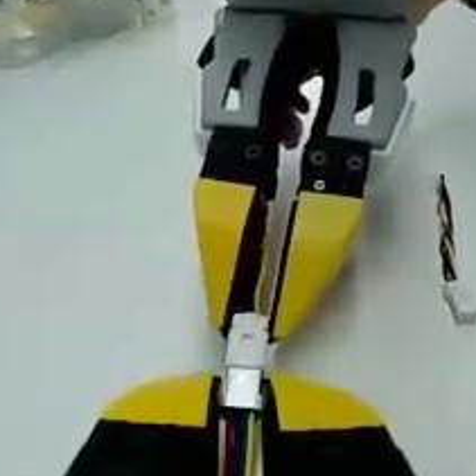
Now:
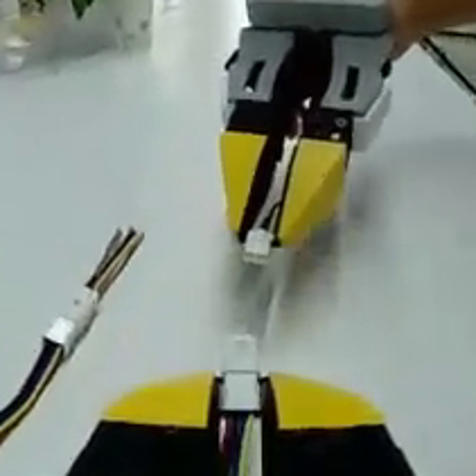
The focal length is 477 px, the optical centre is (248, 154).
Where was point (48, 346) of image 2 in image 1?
hidden
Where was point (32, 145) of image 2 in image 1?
[74, 143]
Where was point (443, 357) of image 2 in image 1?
out of view
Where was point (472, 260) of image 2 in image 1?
out of view
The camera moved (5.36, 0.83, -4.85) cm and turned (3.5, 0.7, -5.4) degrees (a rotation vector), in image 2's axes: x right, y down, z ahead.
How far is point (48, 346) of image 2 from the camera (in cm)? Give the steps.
In image 1: hidden, so can't triangulate
Estimated depth ~ 16.3 cm
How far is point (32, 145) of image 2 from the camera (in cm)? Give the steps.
In image 1: (74, 143)
Lens distortion: too large to triangulate
Estimated depth ~ 37.3 cm
